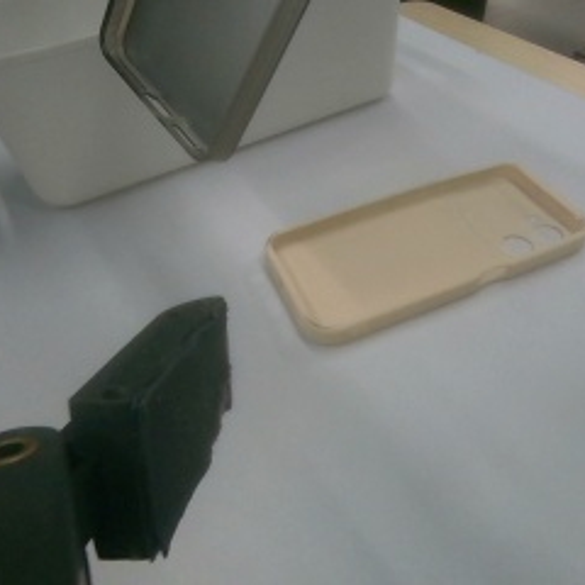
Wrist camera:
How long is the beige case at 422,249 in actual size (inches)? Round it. Maybe 7 in.
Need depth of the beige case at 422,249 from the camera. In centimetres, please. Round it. Around 29 cm.
